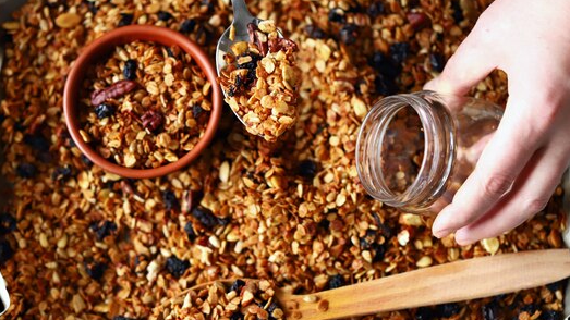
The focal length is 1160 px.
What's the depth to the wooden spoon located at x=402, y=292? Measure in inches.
Looks like 26.5 inches.

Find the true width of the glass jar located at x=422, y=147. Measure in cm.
My estimate is 6.7 centimetres.

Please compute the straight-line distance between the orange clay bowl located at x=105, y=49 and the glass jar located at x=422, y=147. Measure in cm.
I get 19.8 centimetres.

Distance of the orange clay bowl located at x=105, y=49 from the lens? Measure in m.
Approximately 0.694 metres.

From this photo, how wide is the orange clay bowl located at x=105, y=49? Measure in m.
0.093 metres or so.

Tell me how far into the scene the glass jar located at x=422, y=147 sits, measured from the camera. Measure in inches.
Approximately 27.0 inches.

